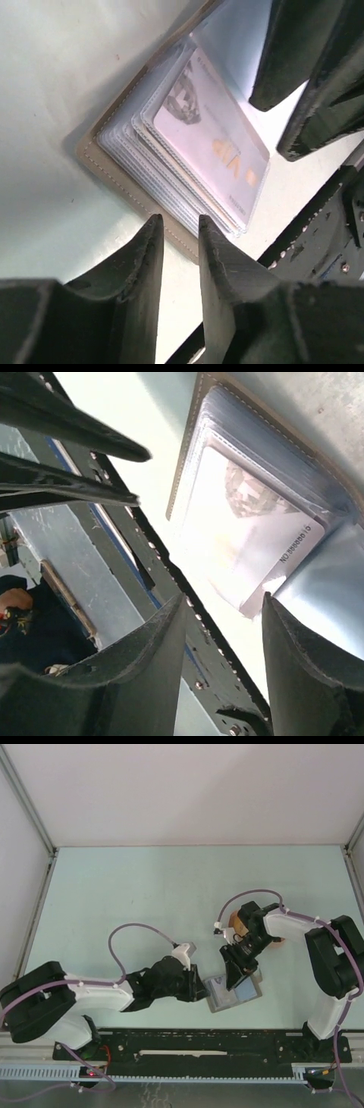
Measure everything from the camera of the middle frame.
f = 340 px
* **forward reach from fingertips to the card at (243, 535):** 0.7 in.
